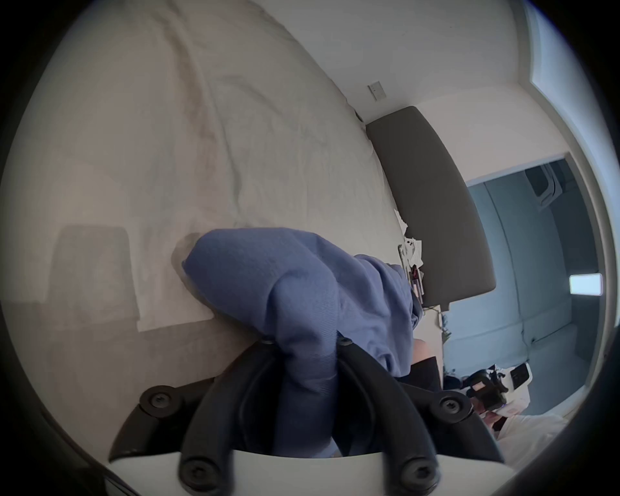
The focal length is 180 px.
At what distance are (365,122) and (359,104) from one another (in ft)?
0.650

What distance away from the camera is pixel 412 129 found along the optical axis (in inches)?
42.29

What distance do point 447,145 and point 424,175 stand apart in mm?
356

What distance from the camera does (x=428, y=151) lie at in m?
0.999

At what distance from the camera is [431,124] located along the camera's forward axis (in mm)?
1020

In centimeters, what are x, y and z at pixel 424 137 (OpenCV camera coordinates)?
(83.4, -82.1, 101.7)

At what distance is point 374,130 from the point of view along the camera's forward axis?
1279mm

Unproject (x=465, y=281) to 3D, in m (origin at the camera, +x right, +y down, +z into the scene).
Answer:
(0.913, 0.192, 0.821)

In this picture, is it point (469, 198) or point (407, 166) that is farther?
point (407, 166)

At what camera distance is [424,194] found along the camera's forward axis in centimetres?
102.3

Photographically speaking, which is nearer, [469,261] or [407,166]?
[469,261]

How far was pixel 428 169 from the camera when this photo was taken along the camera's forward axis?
1004 millimetres

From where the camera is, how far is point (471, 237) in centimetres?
82.6

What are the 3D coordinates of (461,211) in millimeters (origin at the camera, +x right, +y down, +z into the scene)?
(931, -228, 872)

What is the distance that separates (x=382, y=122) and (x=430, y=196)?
0.786 meters

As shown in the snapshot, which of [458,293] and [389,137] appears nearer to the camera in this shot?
[458,293]

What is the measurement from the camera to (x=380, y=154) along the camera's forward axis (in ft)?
4.050

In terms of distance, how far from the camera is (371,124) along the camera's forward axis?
4.259ft

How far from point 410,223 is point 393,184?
310 mm

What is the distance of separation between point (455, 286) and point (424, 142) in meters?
1.009

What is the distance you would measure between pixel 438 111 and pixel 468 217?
3.081ft
